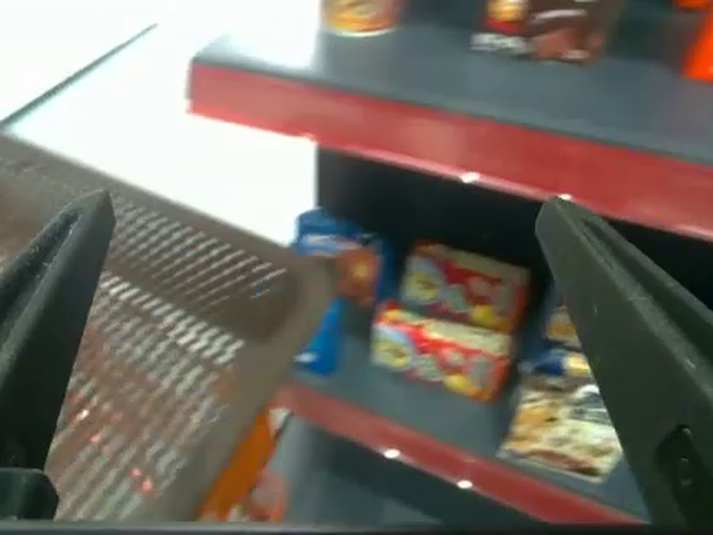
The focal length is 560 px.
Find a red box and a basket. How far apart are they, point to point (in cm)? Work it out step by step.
Red box: pixel (454, 354), depth ≈ 63.7 cm
Basket: pixel (210, 299), depth ≈ 37.1 cm
Offset across the image ≈ 26.0 cm
Depth offset = 63.7 - 37.1 = 26.6 cm
Total distance = sqrt(offset across the image^2 + depth offset^2) = sqrt(26.0^2 + 26.6^2) = 37.2 cm
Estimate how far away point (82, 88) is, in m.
2.004
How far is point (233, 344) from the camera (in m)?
0.366
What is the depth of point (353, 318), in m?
0.760
